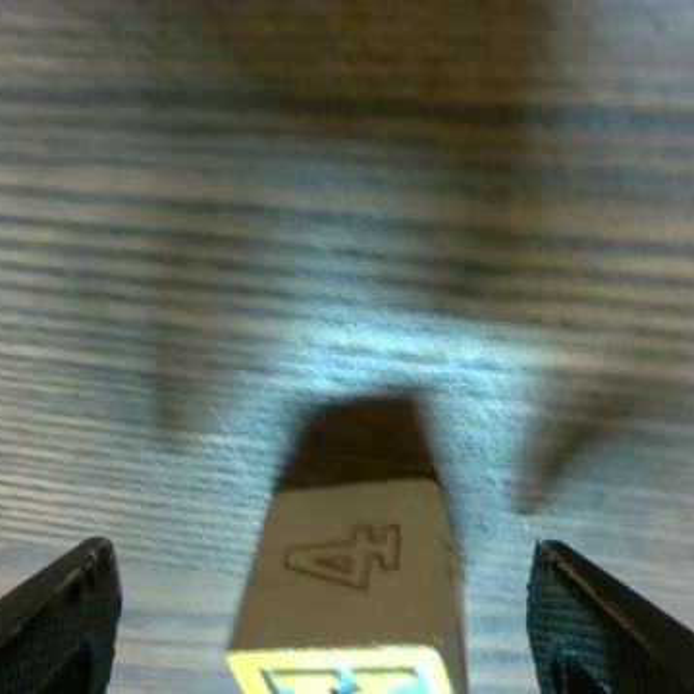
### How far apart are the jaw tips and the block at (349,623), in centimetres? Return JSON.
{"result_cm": 1.3}

